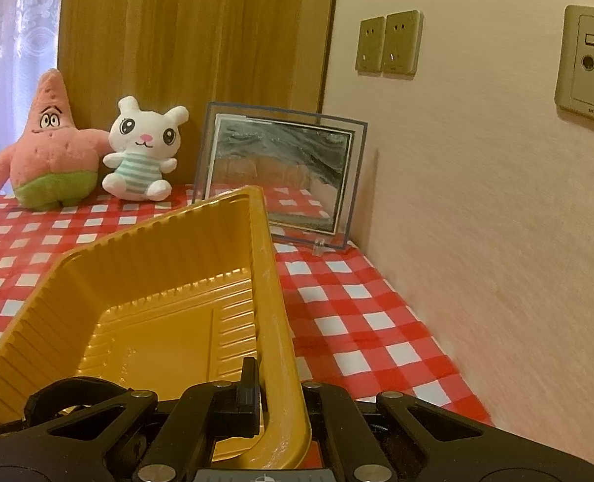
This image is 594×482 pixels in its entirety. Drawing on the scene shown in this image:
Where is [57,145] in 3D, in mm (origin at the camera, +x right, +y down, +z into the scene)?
(-367, -160, 474)

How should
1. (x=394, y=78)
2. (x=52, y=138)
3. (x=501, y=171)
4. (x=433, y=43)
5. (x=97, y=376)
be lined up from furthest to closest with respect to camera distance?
1. (x=52, y=138)
2. (x=394, y=78)
3. (x=433, y=43)
4. (x=501, y=171)
5. (x=97, y=376)

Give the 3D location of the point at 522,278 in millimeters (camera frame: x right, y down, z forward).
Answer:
(176, 24, 247)

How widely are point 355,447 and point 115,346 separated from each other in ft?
0.795

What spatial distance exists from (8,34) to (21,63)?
0.167 meters

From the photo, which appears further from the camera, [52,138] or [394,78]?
[52,138]

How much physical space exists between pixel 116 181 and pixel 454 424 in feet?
1.866

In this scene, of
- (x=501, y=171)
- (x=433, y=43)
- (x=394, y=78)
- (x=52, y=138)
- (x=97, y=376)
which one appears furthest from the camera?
(x=52, y=138)

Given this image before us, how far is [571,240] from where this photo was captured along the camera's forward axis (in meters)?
0.203

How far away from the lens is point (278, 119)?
0.463 m

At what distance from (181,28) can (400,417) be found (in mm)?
664

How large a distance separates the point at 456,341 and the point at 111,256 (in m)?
0.322

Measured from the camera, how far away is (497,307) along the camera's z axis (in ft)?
0.891

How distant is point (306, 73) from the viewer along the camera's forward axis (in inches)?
25.20

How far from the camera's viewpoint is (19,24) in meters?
0.964

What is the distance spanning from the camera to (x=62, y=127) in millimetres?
495

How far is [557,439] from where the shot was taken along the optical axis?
7.27 inches

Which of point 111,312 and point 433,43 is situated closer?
point 111,312

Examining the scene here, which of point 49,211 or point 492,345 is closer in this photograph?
point 492,345

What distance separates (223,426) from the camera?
0.271 feet

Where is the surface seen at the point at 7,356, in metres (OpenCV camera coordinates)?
(-0.182, 0.069, 0.171)

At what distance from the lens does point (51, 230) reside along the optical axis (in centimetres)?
45.0

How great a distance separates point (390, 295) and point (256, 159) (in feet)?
0.789
